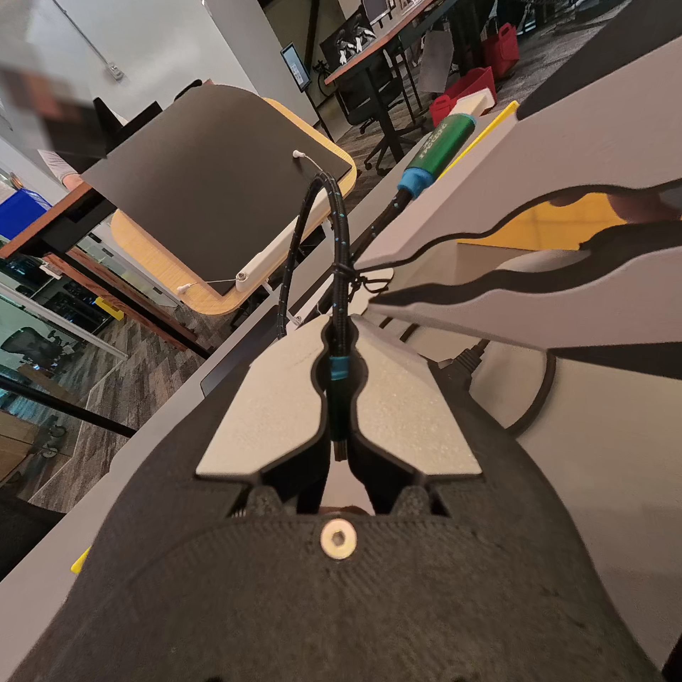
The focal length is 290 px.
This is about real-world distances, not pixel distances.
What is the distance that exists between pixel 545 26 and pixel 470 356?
451.3 centimetres

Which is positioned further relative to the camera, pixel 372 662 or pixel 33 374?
pixel 33 374

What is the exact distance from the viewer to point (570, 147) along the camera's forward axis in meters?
0.06

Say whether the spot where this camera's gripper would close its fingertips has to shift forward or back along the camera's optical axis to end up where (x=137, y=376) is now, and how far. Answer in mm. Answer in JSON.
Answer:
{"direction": "forward", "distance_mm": 2868}

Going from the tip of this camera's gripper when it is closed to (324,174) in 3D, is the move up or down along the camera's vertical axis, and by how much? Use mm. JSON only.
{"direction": "up", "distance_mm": 73}

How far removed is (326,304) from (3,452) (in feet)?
12.43

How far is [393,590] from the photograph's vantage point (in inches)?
1.70

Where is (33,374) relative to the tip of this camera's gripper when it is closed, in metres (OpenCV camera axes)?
(-3.506, 0.393, 3.116)

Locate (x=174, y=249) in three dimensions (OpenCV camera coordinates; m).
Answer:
(-0.236, -0.130, 0.407)

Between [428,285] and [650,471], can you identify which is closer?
[428,285]

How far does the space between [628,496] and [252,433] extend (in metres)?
0.28

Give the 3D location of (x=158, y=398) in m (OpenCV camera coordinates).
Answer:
(-1.540, 0.486, 2.411)

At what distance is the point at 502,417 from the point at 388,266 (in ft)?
0.81

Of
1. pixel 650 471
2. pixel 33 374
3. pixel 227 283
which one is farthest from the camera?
pixel 33 374

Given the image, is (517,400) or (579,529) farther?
(517,400)

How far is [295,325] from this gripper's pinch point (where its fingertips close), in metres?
0.45

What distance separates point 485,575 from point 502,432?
3.5 cm

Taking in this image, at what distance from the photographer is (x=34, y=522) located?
77.4 cm

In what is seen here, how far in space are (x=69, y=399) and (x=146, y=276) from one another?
1.68 meters

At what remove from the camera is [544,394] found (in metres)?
0.26

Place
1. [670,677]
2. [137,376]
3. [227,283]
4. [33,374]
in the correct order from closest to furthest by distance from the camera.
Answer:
[670,677] → [227,283] → [137,376] → [33,374]

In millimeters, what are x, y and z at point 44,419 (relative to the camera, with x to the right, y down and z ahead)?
(-3548, 940, 3420)

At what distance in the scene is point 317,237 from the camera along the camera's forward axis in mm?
2298

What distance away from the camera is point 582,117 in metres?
0.06

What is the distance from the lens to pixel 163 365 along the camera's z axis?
2.81m

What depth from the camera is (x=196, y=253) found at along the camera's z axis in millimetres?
407

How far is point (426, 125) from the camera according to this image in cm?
293.4
